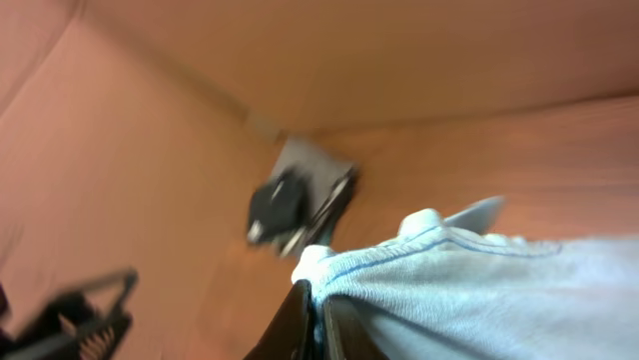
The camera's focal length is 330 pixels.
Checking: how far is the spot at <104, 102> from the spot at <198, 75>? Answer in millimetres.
253
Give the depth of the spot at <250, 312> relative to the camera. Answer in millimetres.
850
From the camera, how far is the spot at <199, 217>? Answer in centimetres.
101
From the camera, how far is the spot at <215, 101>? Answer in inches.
41
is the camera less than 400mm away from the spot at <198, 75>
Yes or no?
no
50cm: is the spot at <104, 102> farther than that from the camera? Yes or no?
yes
